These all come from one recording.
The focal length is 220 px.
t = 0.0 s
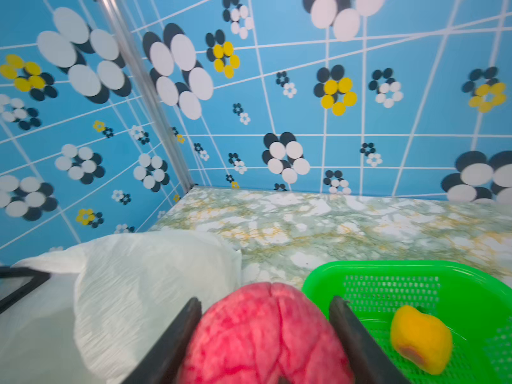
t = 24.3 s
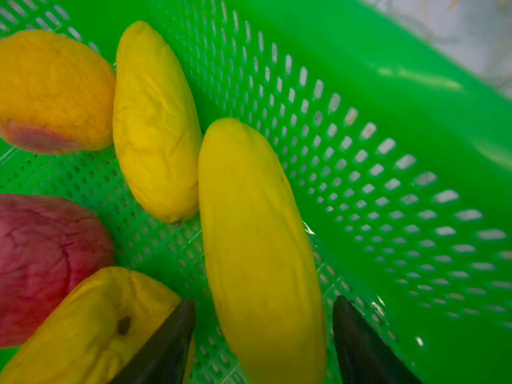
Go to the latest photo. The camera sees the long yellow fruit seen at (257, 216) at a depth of 89 millimeters.
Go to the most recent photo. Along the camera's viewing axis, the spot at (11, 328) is 101 millimeters out.
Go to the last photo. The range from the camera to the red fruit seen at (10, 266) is 98 millimeters.
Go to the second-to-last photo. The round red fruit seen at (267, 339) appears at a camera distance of 66 millimeters.
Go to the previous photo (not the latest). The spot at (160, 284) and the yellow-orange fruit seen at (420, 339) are 348 millimeters apart.
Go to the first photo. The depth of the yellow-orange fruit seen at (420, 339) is 272 millimeters.
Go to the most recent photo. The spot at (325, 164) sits 101 millimeters from the camera.
